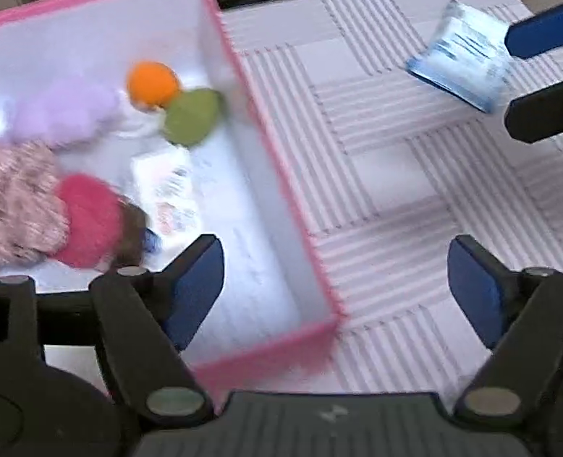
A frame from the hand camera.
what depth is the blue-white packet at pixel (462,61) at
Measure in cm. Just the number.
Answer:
44
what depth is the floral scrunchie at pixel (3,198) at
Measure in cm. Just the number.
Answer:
29
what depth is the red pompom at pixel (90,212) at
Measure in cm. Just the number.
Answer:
33
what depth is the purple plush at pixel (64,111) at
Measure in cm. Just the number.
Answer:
33
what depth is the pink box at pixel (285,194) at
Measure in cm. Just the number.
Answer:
28
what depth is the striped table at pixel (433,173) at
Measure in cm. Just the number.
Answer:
40
